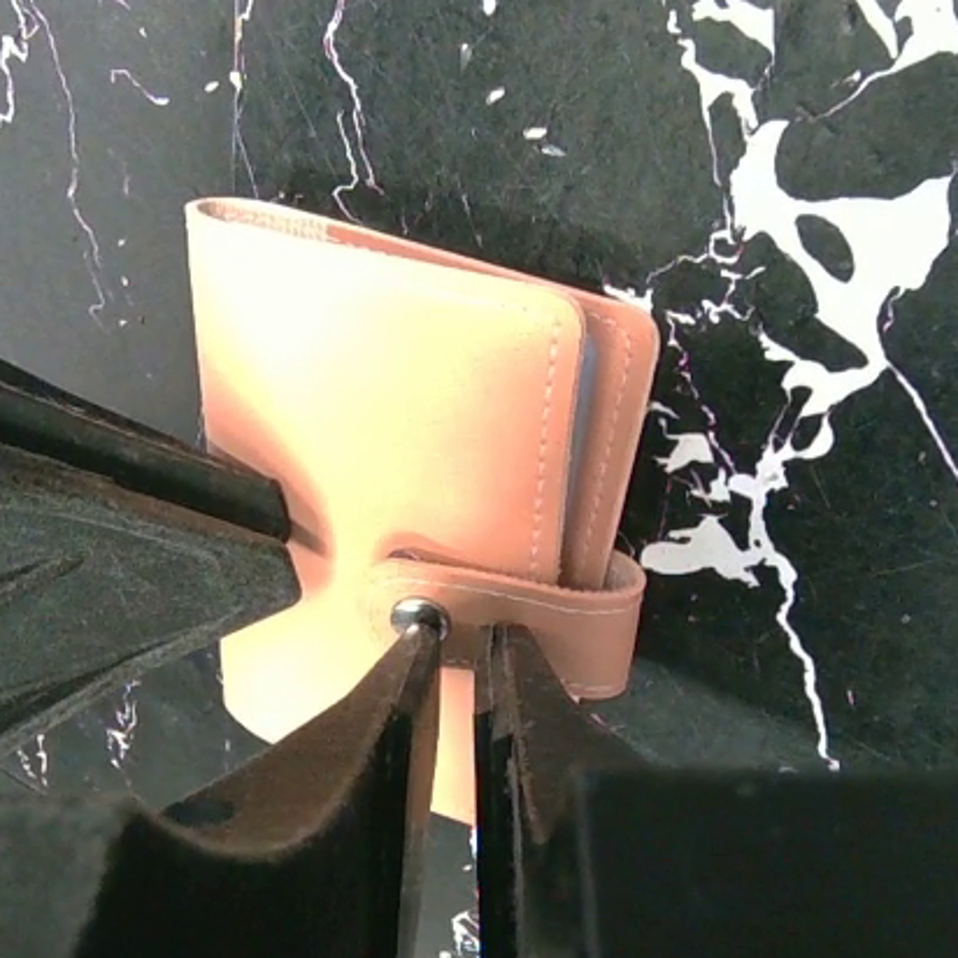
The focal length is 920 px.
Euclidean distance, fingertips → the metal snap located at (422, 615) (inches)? Distance is 0.3 inches.
